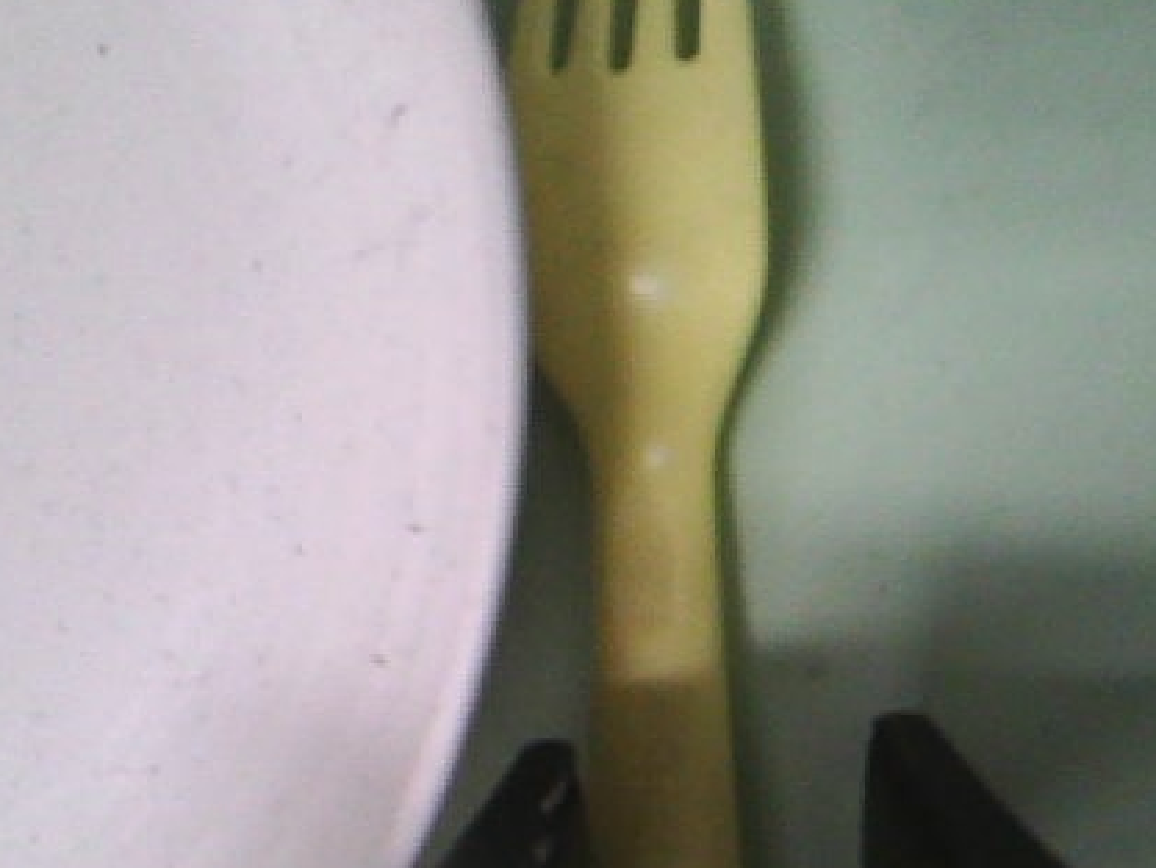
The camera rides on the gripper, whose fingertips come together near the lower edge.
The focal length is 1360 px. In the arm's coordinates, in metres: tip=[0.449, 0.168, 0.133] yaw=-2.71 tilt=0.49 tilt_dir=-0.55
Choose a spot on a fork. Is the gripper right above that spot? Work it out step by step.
Fork: pixel (641, 126)
Where the gripper would land: (782, 809)
Error right in the image ≈ -0.009 m
Error up in the image ≈ 0.064 m
Image right, in the arm's axes = (cos(yaw), sin(yaw)) = (cos(-2.71), sin(-2.71)) = (-0.908, -0.418)
Image up, in the arm's axes = (-sin(yaw), cos(yaw)) = (0.418, -0.908)
Move = error right * image right + error up * image up = -0.009 * (-0.908, -0.418) + 0.064 * (0.418, -0.908) = (0.035, -0.054) m
Goal = tip + move = (0.449, 0.168) + (0.035, -0.054) = (0.484, 0.114) m
Distance to move = sqrt(0.035^2 + (-0.054)^2) = 0.064 m
Lined up (within 0.02 m)? 0.064 >= 0.02, so no
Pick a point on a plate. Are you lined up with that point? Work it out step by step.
Plate: pixel (184, 314)
Where the gripper would land: (782, 809)
Error right in the image ≈ -0.061 m
Error up in the image ≈ 0.050 m
Image right, in the arm's axes = (cos(yaw), sin(yaw)) = (cos(-2.71), sin(-2.71)) = (-0.908, -0.418)
Image up, in the arm's axes = (-sin(yaw), cos(yaw)) = (0.418, -0.908)
Move = error right * image right + error up * image up = -0.061 * (-0.908, -0.418) + 0.050 * (0.418, -0.908) = (0.076, -0.020) m
Goal = tip + move = (0.449, 0.168) + (0.076, -0.020) = (0.525, 0.148) m
Distance to move = sqrt(0.076^2 + (-0.020)^2) = 0.079 m
Lined up (within 0.02 m)? 0.079 >= 0.02, so no
